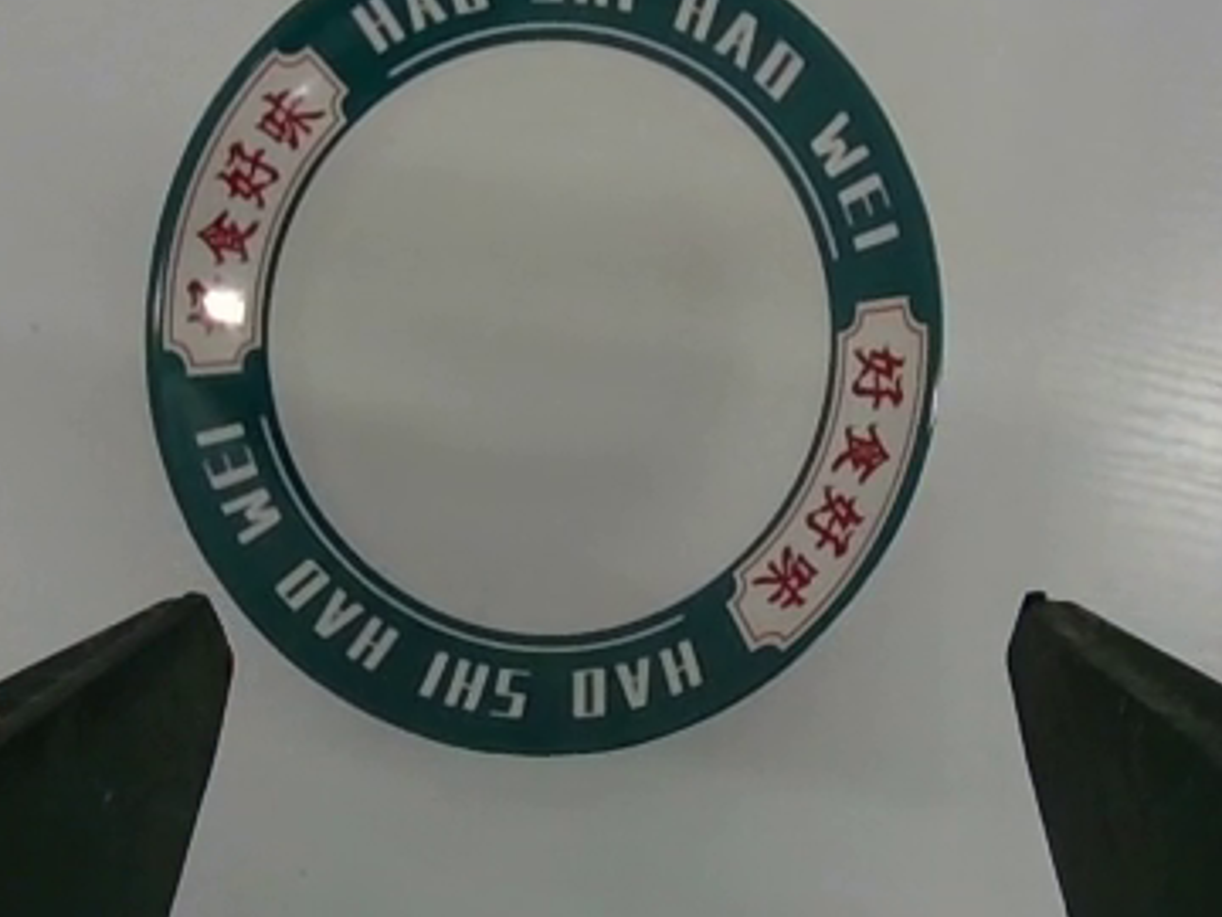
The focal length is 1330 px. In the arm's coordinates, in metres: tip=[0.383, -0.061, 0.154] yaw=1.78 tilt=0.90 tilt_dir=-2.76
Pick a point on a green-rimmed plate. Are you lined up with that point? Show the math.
Green-rimmed plate: pixel (541, 327)
Where the gripper would land if lowered straight down: (775, 554)
Error right in the picture ≈ -0.053 m
Error up in the picture ≈ 0.051 m
Picture right, in the arm's axes = (cos(yaw), sin(yaw)) = (cos(1.78), sin(1.78)) = (-0.208, 0.978)
Picture up, in the arm's axes = (-sin(yaw), cos(yaw)) = (-0.978, -0.208)
Move = error right × picture right + error up × picture up = -0.053 × (-0.208, 0.978) + 0.051 × (-0.978, -0.208) = (-0.039, -0.062) m
Goal = tip + move = (0.383, -0.061) + (-0.039, -0.062) = (0.344, -0.123) m
Length of the move = √((-0.039)² + (-0.062)²) = 0.073 m
Lined up (within 0.02 m)? 0.073 ≥ 0.02, so no
